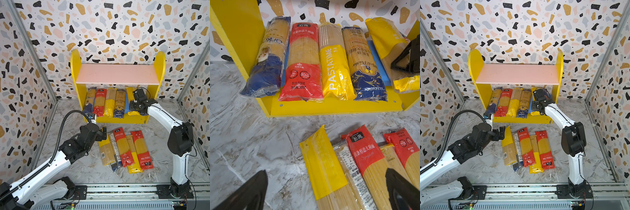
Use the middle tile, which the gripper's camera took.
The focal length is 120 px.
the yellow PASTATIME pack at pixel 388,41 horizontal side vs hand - right
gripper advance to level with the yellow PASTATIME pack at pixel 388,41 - 30cm
